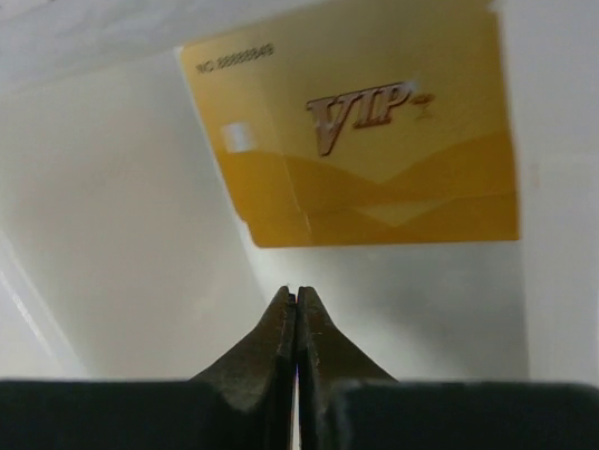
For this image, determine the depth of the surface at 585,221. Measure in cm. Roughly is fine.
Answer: 6 cm
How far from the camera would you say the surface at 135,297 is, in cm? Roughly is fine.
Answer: 13 cm
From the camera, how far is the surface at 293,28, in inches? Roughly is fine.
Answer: 5 in
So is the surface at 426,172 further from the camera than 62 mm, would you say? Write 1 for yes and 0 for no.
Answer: 1
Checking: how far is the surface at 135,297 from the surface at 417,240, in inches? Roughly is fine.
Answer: 3 in
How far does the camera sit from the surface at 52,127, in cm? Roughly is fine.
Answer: 11 cm
